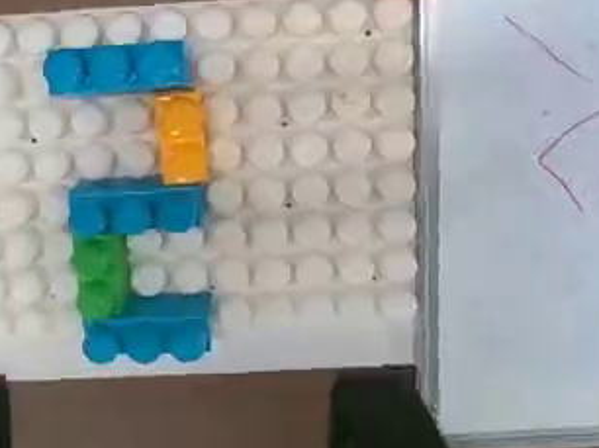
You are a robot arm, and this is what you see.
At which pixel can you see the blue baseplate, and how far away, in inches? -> Not in frame
